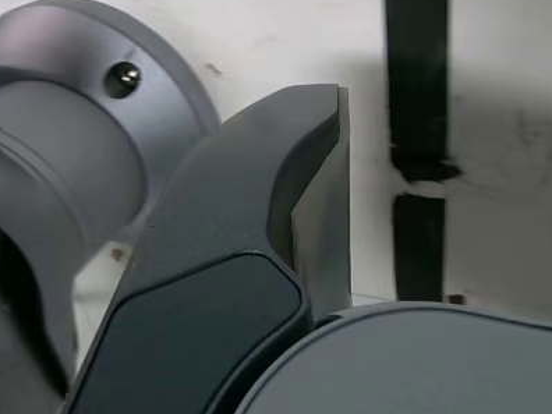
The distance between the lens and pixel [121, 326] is 7.2 centimeters.
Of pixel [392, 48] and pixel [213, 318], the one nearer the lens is pixel [213, 318].
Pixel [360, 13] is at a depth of 15.9 centimeters.
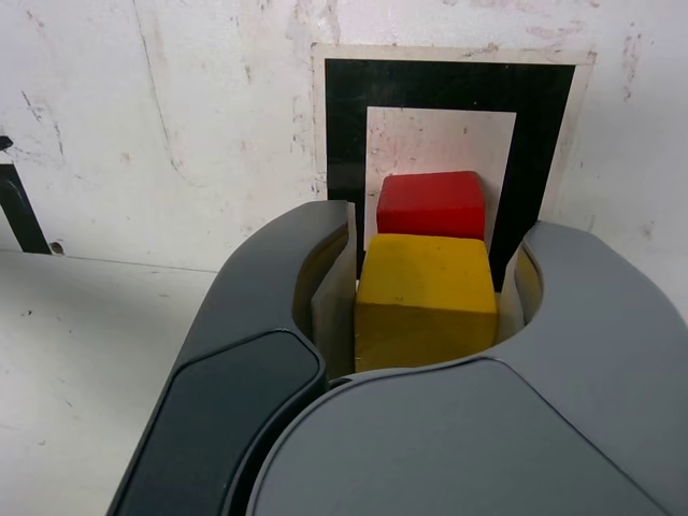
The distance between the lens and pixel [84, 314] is 27.0 centimeters.
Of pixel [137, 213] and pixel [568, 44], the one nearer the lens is pixel [568, 44].
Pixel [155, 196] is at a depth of 21.6 centimeters.
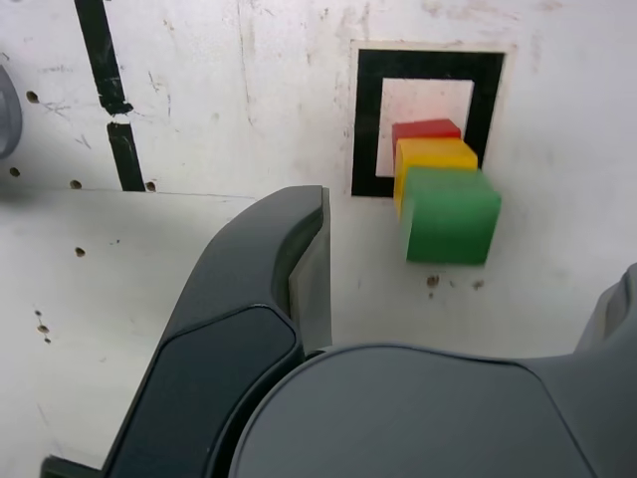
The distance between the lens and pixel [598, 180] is 28.4 centimeters.
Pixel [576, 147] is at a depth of 27.5 centimeters.
